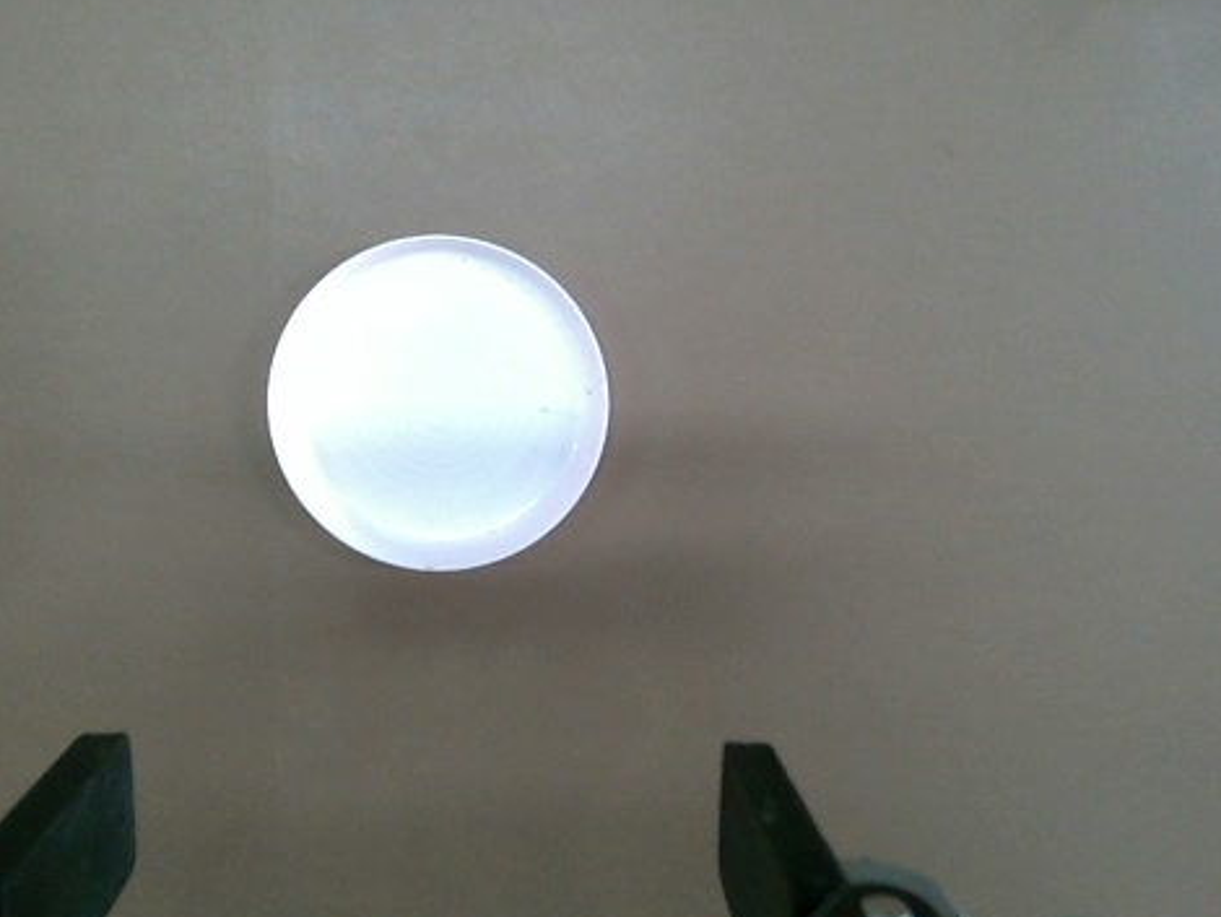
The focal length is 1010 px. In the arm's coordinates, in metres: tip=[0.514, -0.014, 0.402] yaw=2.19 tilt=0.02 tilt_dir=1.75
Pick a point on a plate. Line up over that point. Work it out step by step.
Plate: pixel (435, 393)
Where the gripper would land: (463, 416)
Error right in the picture ≈ -0.016 m
Error up in the picture ≈ 0.014 m
Picture right, in the arm's axes = (cos(yaw), sin(yaw)) = (cos(2.19), sin(2.19)) = (-0.580, 0.814)
Picture up, in the arm's axes = (-sin(yaw), cos(yaw)) = (-0.814, -0.580)
Move = error right * picture right + error up * picture up = -0.016 * (-0.580, 0.814) + 0.014 * (-0.814, -0.580) = (-0.002, -0.021) m
Target = tip + move = (0.514, -0.014) + (-0.002, -0.021) = (0.512, -0.035) m
Distance to move = sqrt((-0.002)^2 + (-0.021)^2) = 0.021 m
Lined up before the move (within 0.02 m)? 0.021 >= 0.02, so no
